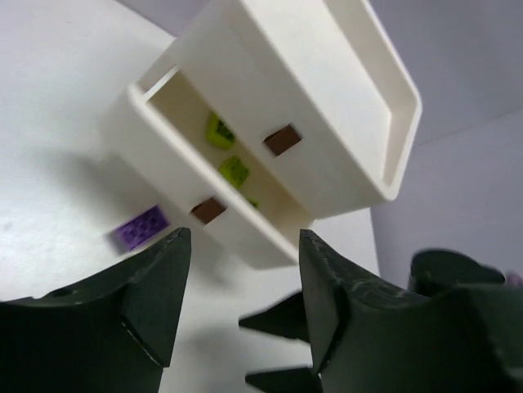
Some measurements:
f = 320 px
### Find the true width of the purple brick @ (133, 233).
To fit around the purple brick @ (133, 233), the fingers should spread 0.029 m.

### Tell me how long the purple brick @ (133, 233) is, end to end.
In the real world, the longest dimension of the purple brick @ (133, 233) is about 0.064 m.

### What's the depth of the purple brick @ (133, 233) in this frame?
Relative to the camera, the purple brick @ (133, 233) sits at a depth of 0.377 m.

